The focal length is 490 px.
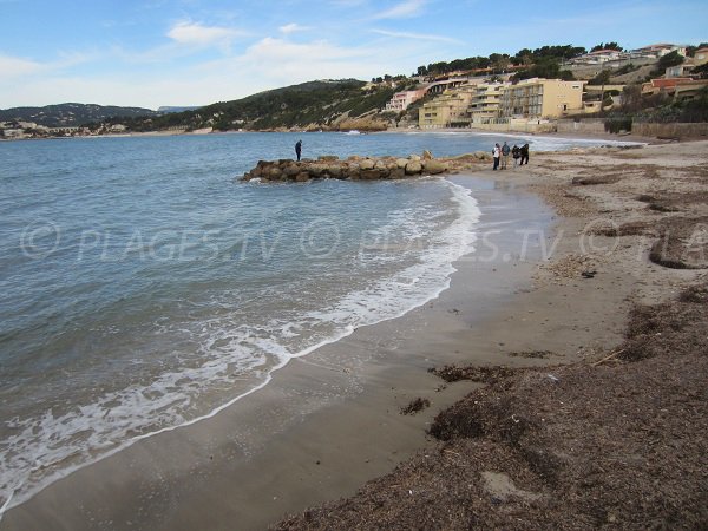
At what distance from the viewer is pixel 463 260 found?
11781 mm

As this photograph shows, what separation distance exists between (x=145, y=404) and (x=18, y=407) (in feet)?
5.25

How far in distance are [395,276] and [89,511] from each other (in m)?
7.50

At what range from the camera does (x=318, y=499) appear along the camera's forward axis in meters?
4.16

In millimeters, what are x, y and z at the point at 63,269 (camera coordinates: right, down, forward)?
(-7426, 105, 12414)

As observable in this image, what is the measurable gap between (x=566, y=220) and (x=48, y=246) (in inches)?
642

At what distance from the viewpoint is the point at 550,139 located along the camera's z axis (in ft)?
201

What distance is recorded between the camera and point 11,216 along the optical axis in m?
22.2

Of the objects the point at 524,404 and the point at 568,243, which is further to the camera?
the point at 568,243

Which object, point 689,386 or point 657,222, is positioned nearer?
point 689,386

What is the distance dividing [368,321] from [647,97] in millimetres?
84357

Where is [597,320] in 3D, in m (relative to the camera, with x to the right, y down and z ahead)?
(3.73, 0.84, 7.43)

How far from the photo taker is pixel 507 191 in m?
22.5

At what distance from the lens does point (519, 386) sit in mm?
5133

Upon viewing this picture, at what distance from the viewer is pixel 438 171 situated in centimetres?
3319

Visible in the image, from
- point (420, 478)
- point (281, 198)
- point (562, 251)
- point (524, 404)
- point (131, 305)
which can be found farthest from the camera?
point (281, 198)

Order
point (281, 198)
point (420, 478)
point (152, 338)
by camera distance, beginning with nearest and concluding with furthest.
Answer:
1. point (420, 478)
2. point (152, 338)
3. point (281, 198)

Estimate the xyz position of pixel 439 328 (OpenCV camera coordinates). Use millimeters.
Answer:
(1377, 1016, 7824)

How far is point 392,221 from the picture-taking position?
1769 centimetres

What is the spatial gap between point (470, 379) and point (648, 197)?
45.4 ft

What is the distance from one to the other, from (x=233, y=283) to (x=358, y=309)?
3373mm

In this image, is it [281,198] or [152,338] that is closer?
[152,338]

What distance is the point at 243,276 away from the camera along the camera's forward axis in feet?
37.0
